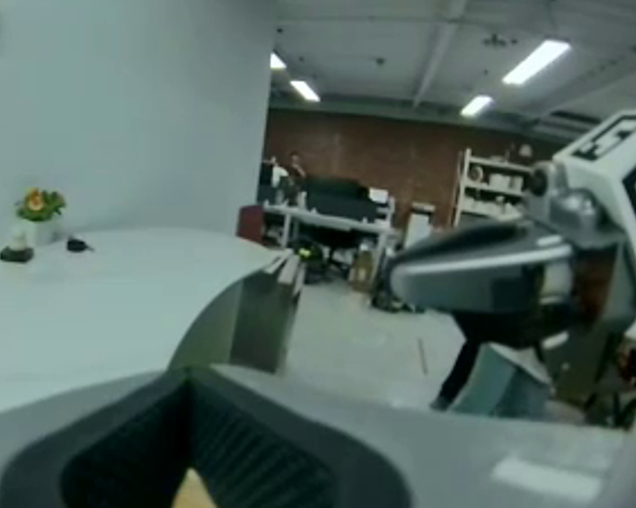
the spot at x=305, y=68 distance to camera: 14 ft
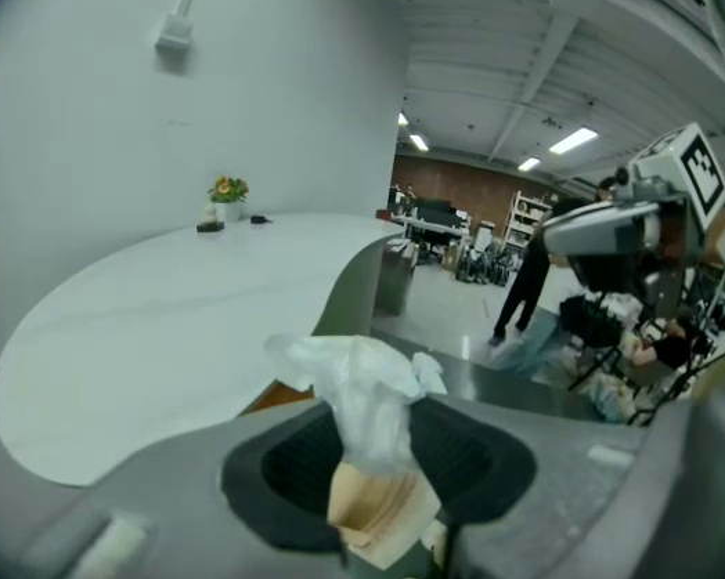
the spot at x=429, y=333 distance to camera: 6 ft
